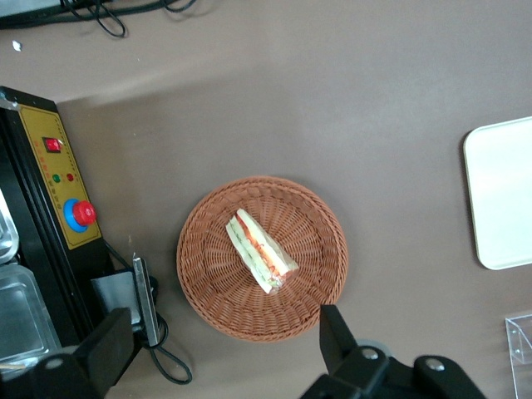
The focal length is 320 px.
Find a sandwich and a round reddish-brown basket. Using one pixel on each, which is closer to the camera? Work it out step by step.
Sandwich: pixel (258, 249), depth ≈ 50.5 cm
Round reddish-brown basket: pixel (207, 283), depth ≈ 59.8 cm
Compare the depths: 50.5 < 59.8
Closer to the camera: sandwich
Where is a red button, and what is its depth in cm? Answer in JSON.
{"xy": [85, 214], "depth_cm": 52.8}
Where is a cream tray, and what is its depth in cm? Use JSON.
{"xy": [502, 200], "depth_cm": 58.5}
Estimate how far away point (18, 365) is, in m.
0.481
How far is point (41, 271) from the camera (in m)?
0.463
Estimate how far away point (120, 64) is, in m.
0.568
